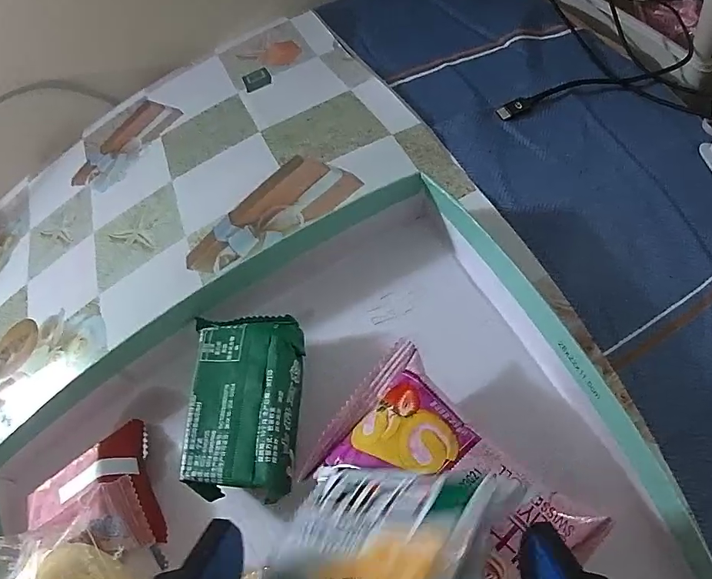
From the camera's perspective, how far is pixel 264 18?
38.6 centimetres

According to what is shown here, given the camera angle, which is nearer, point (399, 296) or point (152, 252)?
point (399, 296)

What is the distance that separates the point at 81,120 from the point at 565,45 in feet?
1.351

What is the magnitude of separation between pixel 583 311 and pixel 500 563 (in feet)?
0.405

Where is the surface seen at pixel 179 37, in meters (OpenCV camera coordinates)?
(-0.156, -0.237, 0.365)

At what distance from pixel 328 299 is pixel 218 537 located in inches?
5.56

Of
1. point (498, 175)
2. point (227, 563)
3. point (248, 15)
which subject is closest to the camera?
point (227, 563)

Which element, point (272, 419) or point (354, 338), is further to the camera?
point (354, 338)

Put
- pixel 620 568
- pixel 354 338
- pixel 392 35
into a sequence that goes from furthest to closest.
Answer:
1. pixel 392 35
2. pixel 354 338
3. pixel 620 568

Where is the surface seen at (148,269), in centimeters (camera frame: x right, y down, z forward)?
(-12.1, -1.7, 26.2)

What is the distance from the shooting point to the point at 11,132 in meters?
0.335

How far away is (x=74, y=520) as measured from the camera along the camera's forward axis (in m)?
0.163

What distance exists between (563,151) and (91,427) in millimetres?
302

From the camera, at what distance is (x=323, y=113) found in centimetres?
29.8

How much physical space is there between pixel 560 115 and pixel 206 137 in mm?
234

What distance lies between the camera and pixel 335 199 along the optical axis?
0.845ft

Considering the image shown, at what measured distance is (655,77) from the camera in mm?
276

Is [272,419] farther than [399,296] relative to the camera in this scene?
No

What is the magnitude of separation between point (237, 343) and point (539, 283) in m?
0.138

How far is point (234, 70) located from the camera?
348 mm

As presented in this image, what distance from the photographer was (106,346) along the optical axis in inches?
9.53

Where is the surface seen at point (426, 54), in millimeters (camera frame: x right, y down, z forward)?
(49, -179, 321)

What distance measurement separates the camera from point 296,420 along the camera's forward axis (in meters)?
0.185
